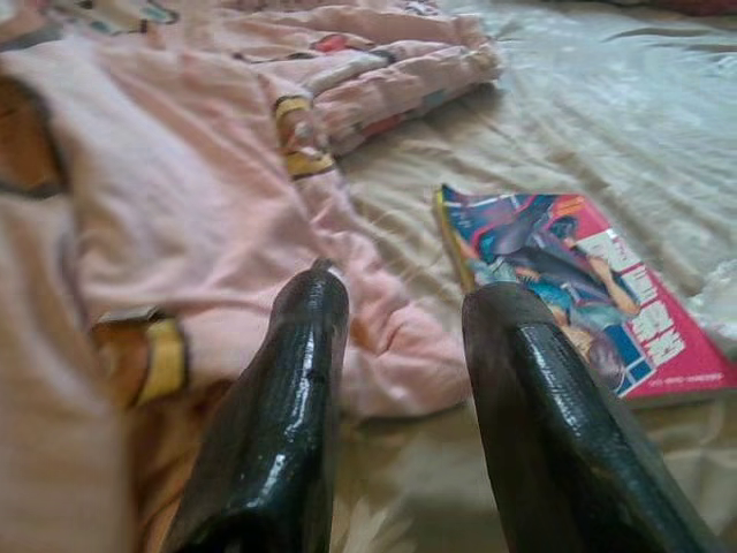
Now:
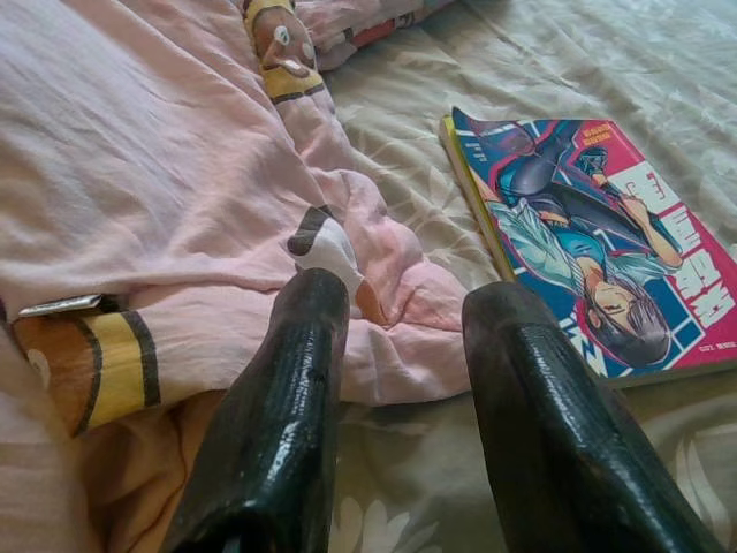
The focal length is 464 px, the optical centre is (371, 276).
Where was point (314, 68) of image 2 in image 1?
[327, 154]
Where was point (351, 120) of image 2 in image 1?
[357, 194]
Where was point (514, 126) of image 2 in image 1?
[497, 199]
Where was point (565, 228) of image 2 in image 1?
[536, 282]
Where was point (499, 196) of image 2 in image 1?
[478, 255]
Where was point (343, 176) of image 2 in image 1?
[346, 237]
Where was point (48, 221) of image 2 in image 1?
[122, 258]
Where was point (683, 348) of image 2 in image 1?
[635, 382]
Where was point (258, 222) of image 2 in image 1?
[274, 268]
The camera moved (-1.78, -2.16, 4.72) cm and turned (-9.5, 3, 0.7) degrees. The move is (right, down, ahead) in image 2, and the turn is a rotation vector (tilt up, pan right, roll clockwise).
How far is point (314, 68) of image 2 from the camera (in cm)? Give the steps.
In image 1: (327, 154)
Lens distortion: small
Corrected for the turn = (327, 154) rotated by (9.5, -3, -0.7) degrees = (297, 67)
Disparity in x = 297 - 314 = -17 px
Pixels from centre = 297 - 371 = -74 px
Depth = (focal length · move right - pixels from centre · move ahead) / disparity = (464 · (-1.78) - (-74) · 4.72) / (-17) = (-825.92 - (-349.28)) / (-17) = -476.64 / (-17) = 28.0 cm
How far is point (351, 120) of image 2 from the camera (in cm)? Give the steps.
In image 1: (357, 194)
Lens distortion: small
Corrected for the turn = (357, 194) rotated by (9.5, -3, -0.7) degrees = (330, 111)
Disparity in x = 330 - 351 = -21 px
Pixels from centre = 330 - 371 = -41 px
Depth = (focal length · move right - pixels from centre · move ahead) / disparity = (464 · (-1.78) - (-41) · 4.72) / (-21) = (-825.92 - (-193.52)) / (-21) = -632.4 / (-21) = 30.1 cm
